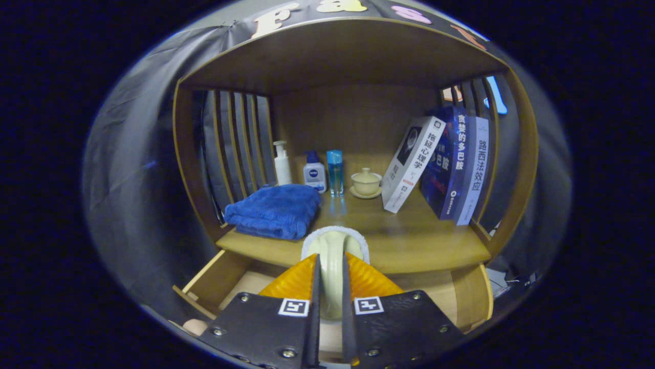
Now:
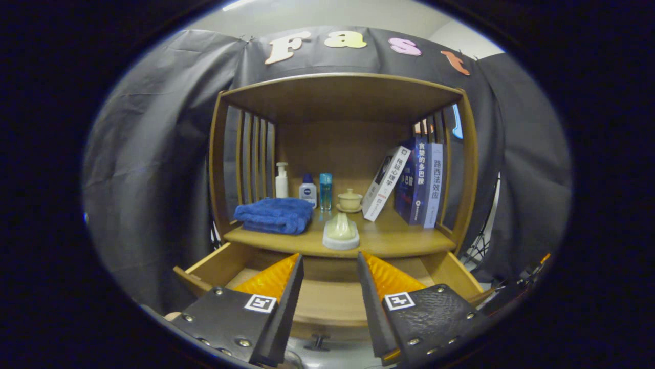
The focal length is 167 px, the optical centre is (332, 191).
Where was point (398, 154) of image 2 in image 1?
[429, 126]
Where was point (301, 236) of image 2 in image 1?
[301, 241]
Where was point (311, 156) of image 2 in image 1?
[316, 128]
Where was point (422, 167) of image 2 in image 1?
[463, 147]
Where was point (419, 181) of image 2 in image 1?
[458, 166]
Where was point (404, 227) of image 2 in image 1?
[432, 224]
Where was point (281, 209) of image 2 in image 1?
[275, 210]
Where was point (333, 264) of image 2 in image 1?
hidden
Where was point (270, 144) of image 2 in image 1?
[264, 121]
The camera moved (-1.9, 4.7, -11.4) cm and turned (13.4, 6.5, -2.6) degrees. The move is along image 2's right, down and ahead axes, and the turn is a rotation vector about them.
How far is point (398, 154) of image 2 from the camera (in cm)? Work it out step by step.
Same point in image 1: (429, 126)
Lens distortion: too large to triangulate
Estimated depth ≈ 42.0 cm
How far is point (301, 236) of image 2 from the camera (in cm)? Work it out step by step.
Same point in image 1: (301, 241)
Lens distortion: too large to triangulate
Estimated depth ≈ 36.4 cm
